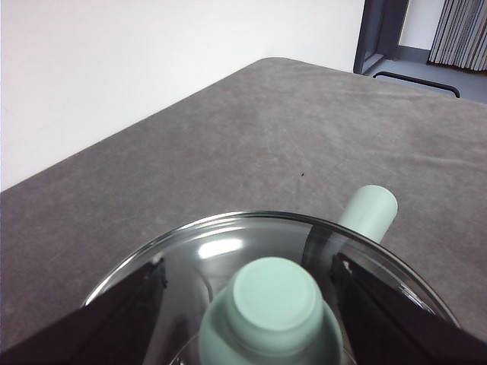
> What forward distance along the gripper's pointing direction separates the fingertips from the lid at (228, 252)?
6.0 cm.
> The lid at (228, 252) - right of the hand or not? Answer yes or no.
No.
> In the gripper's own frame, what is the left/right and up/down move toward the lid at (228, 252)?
1.2 cm to the left, then 3.2 cm down.
